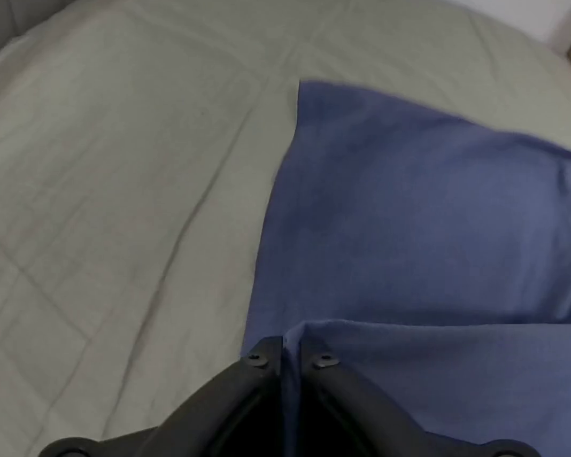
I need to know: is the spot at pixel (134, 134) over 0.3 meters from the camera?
No

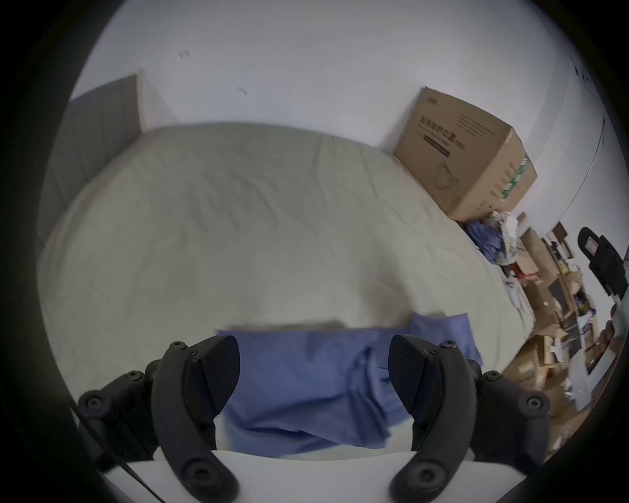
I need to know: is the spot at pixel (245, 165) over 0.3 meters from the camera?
Yes

